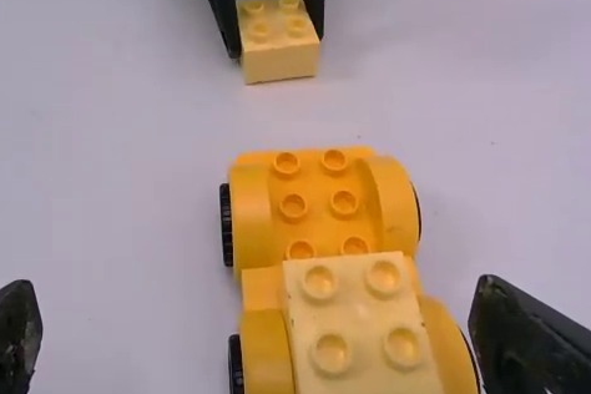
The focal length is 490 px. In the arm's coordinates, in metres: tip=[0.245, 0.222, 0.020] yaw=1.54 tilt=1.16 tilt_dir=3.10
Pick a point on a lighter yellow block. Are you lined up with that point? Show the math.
Lighter yellow block: at (360, 350)
Where the gripper would land if lowered straight down: (253, 347)
Gap right in the picture ≈ 0.024 m
Gap up in the picture ≈ -0.002 m
Picture right, in the arm's axes = (cos(yaw), sin(yaw)) = (cos(1.54), sin(1.54)) = (0.031, 1.000)
Picture up, in the arm's axes = (-sin(yaw), cos(yaw)) = (-1.000, 0.031)
Move = gap right · picture right + gap up · picture up = 0.024 · (0.031, 1.000) + (-0.002) · (-1.000, 0.031) = (0.003, 0.024) m
New position = tip + move = (0.245, 0.222) + (0.003, 0.024) = (0.248, 0.246) m
Distance to move = √(0.003² + 0.024²) = 0.024 m
Lined up (within 0.02 m)? 0.024 ≥ 0.02, so no
